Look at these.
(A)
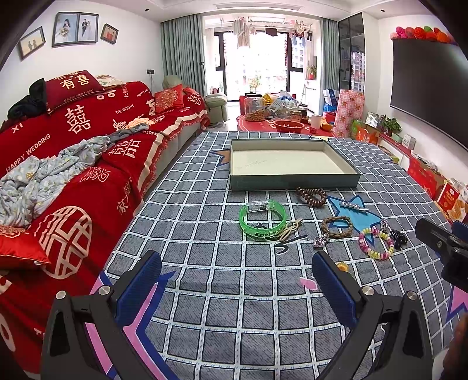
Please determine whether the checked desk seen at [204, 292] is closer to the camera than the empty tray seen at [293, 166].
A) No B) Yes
B)
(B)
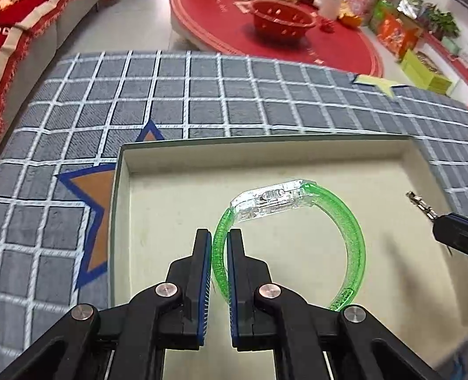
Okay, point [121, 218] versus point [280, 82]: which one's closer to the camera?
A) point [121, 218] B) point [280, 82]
A)
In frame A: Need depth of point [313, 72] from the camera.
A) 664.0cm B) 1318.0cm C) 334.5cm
C)
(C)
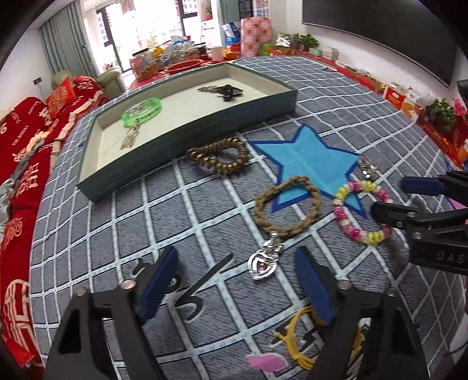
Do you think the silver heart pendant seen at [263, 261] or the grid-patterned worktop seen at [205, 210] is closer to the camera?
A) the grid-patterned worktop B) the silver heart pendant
B)
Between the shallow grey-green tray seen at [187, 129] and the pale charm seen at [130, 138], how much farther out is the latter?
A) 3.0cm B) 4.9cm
B)
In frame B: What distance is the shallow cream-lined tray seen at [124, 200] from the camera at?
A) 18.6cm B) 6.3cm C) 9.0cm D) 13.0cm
A)
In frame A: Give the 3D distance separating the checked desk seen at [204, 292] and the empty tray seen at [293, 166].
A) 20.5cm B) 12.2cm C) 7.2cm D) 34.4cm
D)
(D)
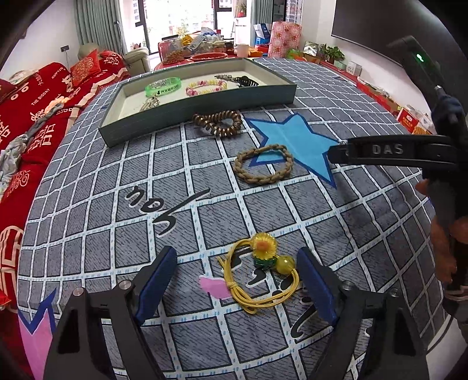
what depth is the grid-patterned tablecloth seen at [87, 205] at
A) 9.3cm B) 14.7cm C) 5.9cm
B)
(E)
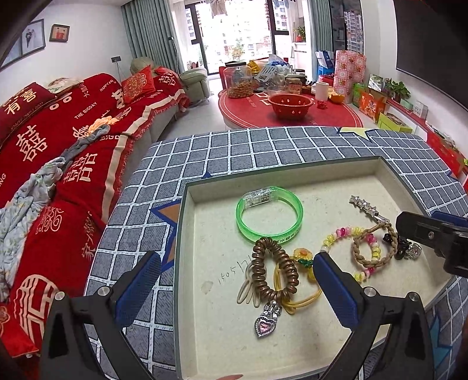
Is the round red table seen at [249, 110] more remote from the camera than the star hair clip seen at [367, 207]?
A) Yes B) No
A)
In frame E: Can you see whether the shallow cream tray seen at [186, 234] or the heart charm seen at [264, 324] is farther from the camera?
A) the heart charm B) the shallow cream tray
B)
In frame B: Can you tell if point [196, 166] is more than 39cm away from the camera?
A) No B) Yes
A)
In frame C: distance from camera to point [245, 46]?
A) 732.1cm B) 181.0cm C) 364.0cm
B)
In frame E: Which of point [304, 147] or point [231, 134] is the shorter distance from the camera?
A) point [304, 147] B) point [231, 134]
A)
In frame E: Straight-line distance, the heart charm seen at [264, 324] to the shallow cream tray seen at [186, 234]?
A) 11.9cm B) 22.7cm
A)
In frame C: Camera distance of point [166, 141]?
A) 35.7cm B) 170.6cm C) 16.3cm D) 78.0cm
C)
